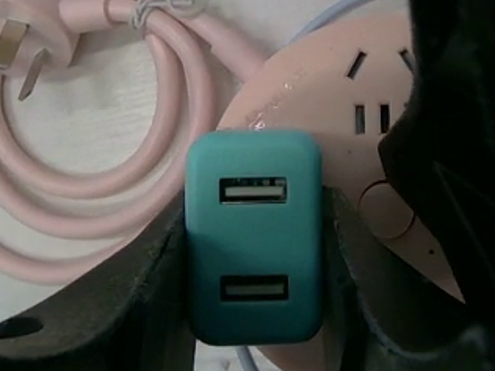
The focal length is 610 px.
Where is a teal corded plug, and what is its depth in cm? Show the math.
Pixel: (252, 182)
Endpoints: (253, 132), (253, 343)
Size in pixels = 343 - 132 = 211 px
Real size ≈ 3.9 cm
Distance = focal length * real size / size in pixels = 610 * 3.9 / 211 = 11.3 cm
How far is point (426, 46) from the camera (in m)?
0.073
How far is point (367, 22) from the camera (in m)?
0.161
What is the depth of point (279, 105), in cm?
16.3
